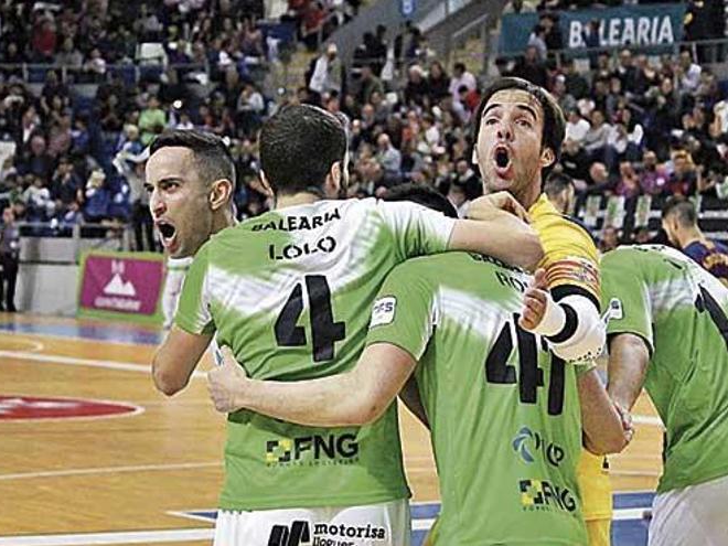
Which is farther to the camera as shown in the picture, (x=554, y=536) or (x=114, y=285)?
(x=114, y=285)

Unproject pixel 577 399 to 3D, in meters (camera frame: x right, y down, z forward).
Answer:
(0.49, 0.29, 4.19)

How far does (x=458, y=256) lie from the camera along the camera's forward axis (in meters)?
4.21

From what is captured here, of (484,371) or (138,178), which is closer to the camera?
(484,371)

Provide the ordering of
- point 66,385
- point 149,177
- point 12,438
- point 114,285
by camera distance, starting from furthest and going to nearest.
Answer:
point 114,285, point 66,385, point 12,438, point 149,177

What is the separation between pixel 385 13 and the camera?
117ft

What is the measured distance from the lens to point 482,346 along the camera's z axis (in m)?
4.08

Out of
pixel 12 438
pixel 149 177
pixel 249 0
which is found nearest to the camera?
pixel 149 177

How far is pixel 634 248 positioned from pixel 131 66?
3207cm

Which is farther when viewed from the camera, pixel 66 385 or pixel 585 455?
pixel 66 385

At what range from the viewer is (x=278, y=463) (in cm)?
426

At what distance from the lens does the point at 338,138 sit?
4.31 meters

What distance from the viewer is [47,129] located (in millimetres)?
34474

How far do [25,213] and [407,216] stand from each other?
28.8 meters

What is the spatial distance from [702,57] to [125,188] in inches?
407

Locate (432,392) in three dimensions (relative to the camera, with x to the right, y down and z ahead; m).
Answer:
(0.16, 0.27, 4.17)

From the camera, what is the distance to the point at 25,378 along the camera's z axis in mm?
18852

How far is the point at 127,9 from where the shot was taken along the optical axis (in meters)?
39.0

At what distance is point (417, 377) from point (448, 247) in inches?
12.4

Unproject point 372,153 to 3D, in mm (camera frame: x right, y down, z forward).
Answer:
(128, -1842, 28016)

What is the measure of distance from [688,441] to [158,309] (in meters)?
23.8

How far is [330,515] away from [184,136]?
47.3 inches

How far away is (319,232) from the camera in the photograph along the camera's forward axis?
14.2ft
